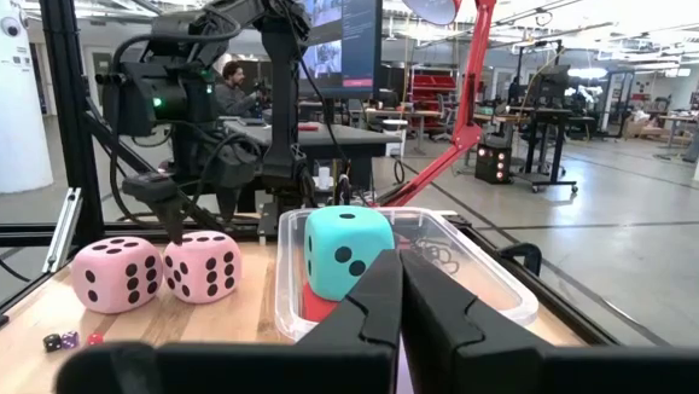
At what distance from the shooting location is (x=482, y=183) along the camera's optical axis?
4.808m

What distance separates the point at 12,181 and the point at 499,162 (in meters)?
4.989

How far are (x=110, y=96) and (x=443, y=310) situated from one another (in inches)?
17.78

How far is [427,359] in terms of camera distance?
0.074 meters

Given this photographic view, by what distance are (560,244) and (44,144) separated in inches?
182.90

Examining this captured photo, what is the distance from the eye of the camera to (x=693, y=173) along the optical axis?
5.289 metres

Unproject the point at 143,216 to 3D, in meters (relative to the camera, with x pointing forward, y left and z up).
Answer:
(0.843, 0.436, -0.042)

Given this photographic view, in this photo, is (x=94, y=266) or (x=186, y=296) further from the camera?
(x=186, y=296)

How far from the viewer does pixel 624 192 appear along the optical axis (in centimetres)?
450.9

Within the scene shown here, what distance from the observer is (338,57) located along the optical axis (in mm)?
1130

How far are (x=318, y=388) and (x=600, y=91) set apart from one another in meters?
7.082

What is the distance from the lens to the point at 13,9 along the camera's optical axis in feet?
11.263

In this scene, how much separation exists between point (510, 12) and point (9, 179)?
6265mm

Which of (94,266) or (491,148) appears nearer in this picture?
(94,266)

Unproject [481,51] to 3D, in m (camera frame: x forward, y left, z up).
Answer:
(0.645, -0.219, 0.242)

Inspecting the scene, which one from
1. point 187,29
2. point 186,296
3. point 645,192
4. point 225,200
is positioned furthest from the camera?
point 645,192

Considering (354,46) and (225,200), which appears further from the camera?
(354,46)

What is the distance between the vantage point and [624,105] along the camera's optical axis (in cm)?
583.8

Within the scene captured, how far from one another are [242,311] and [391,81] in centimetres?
539.2

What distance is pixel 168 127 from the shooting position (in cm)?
52.7

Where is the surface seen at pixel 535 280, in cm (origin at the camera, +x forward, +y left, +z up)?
(60.5, -29.2, -13.1)

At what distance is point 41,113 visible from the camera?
410.1 centimetres

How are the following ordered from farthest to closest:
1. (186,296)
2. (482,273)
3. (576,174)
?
(576,174) > (186,296) > (482,273)
